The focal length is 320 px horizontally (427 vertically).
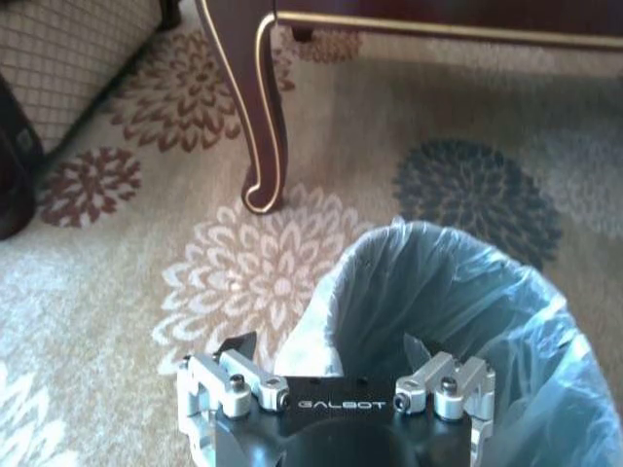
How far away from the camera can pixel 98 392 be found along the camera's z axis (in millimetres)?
504

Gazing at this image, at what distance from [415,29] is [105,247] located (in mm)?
666

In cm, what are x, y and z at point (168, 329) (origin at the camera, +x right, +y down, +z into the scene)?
(-26.1, 12.7, 56.6)

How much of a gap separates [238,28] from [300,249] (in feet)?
1.076

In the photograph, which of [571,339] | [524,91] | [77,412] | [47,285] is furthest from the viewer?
[524,91]

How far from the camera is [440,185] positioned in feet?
2.552

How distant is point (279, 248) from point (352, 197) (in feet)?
0.664

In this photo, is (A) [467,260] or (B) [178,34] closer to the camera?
(A) [467,260]

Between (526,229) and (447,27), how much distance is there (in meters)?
0.429

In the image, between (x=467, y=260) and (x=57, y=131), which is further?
(x=57, y=131)

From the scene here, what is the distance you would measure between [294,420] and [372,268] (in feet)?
0.765

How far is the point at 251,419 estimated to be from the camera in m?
0.123

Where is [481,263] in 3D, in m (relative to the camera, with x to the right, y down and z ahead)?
(0.171, 0.021, 0.322)

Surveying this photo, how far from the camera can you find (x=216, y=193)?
29.67 inches

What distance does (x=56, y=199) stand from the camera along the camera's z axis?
2.374 ft

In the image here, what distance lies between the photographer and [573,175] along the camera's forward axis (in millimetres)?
801

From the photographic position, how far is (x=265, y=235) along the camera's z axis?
686mm

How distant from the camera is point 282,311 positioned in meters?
0.590

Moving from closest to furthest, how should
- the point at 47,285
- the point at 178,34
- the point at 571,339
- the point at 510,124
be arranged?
1. the point at 571,339
2. the point at 47,285
3. the point at 510,124
4. the point at 178,34

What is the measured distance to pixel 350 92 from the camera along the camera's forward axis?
98.4 centimetres

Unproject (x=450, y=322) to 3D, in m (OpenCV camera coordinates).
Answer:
(0.163, 0.079, 0.378)

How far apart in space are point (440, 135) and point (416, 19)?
46.5 cm

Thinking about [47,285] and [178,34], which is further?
[178,34]
